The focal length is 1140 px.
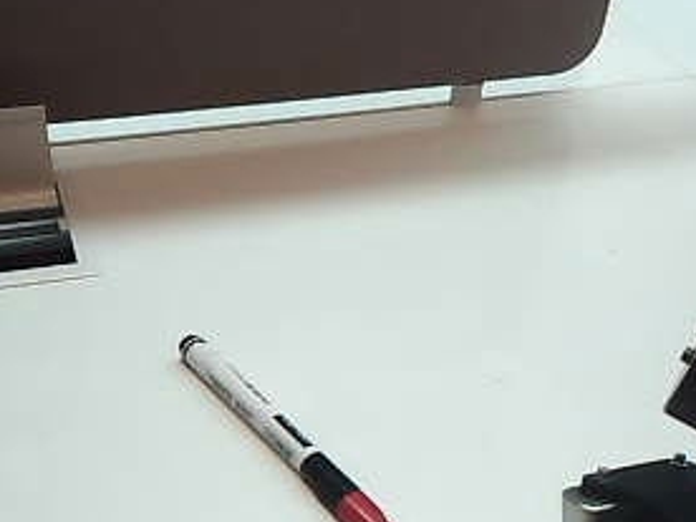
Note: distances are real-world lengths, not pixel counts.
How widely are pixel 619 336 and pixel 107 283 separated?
30.9 centimetres

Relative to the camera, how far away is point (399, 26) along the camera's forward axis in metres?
0.828

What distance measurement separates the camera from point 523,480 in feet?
1.902

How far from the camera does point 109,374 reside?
0.626 m

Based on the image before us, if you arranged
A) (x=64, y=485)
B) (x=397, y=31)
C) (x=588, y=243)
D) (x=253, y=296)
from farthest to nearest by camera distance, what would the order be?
(x=397, y=31), (x=588, y=243), (x=253, y=296), (x=64, y=485)

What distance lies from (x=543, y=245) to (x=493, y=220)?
4.1 centimetres

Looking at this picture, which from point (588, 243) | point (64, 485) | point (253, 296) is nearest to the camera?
point (64, 485)

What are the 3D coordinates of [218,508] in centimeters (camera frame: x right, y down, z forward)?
(-6.4, 12.1, 55.2)

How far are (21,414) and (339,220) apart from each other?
25.9 centimetres

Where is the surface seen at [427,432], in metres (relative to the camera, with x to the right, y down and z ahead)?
(0.043, 0.092, 0.605)

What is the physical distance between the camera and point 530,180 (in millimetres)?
819

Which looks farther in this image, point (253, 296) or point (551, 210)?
point (551, 210)

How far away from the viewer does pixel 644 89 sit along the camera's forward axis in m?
0.943

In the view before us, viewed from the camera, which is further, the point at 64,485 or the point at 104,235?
the point at 104,235

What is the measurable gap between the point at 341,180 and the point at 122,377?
0.807 feet

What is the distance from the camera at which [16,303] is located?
0.670 meters

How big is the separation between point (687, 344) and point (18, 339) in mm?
389

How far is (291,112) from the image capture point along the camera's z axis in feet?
2.884

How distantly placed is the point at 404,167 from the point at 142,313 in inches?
9.54

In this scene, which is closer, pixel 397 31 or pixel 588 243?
pixel 588 243

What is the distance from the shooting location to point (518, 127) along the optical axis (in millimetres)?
879

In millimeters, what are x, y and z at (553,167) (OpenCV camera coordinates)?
(148, -67, 837)

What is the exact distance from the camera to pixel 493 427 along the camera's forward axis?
2.003 ft
